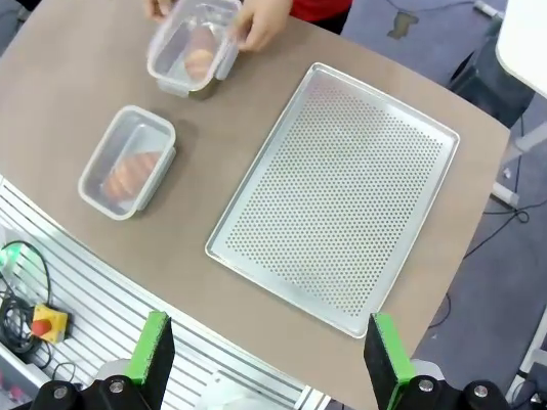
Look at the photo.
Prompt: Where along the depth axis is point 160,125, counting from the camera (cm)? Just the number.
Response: 62.9

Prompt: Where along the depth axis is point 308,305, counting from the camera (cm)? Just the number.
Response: 59.8

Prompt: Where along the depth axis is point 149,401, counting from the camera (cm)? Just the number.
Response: 9.8

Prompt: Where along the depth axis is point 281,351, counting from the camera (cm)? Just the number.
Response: 59.1

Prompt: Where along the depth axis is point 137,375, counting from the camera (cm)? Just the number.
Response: 9.8

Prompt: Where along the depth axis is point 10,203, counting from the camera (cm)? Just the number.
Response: 83.4

